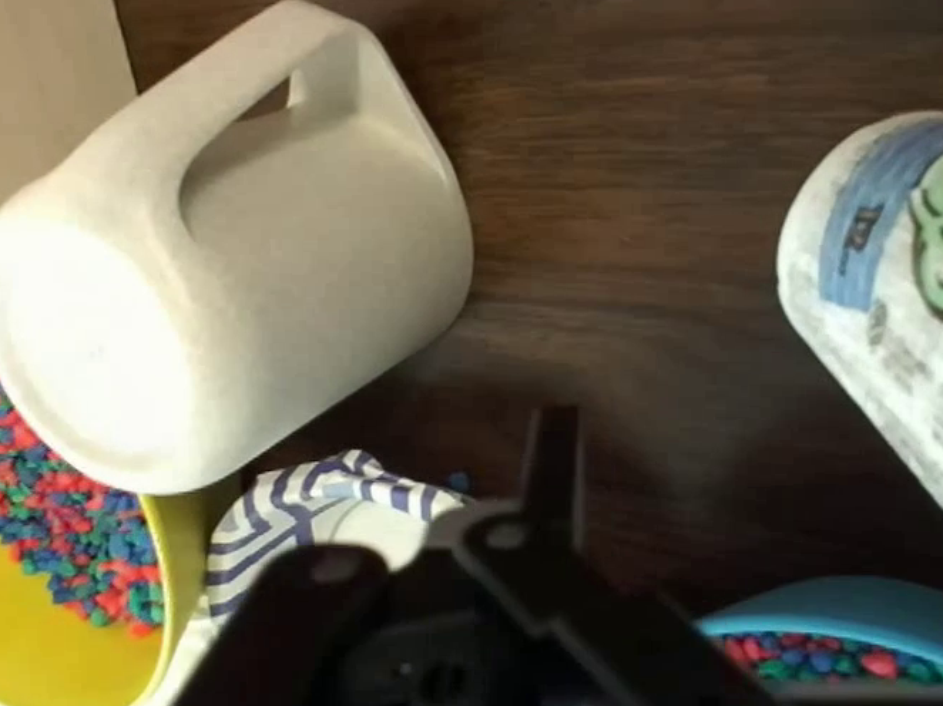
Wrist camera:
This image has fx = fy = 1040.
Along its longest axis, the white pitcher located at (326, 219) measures 12.3 centimeters.
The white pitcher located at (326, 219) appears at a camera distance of 25.8 centimeters.
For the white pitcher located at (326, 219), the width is 8.4 centimeters.
